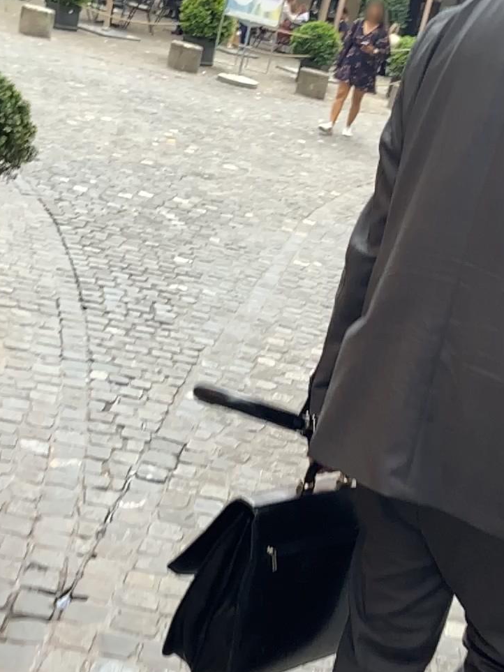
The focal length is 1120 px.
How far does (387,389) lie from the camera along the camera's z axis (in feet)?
4.54

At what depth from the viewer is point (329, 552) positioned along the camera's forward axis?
166 centimetres

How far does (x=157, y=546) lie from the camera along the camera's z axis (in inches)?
114

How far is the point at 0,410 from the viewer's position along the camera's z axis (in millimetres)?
3486

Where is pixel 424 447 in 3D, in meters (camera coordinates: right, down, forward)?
(0.22, 0.14, 1.41)

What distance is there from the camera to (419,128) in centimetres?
138

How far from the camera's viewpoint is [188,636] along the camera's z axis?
5.30ft

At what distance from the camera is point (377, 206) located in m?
1.48

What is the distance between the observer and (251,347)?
4.61 m

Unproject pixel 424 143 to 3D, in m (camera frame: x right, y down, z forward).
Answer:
(0.21, -0.23, 1.36)

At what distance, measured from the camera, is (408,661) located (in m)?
1.65
